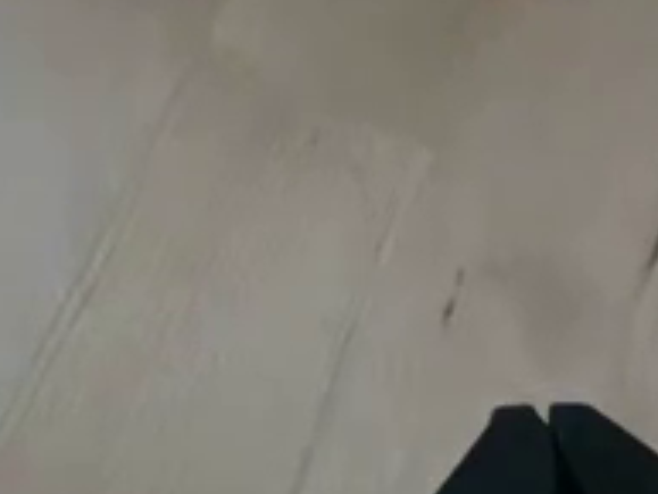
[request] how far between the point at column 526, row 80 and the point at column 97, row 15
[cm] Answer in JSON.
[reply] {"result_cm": 8.3}
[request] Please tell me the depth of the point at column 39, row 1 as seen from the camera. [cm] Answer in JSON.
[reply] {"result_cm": 19.4}
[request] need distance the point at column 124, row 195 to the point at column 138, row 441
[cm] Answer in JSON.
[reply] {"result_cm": 4.1}
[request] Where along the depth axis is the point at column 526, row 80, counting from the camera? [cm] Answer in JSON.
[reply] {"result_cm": 21.9}
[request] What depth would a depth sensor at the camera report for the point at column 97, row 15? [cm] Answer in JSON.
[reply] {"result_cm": 19.7}
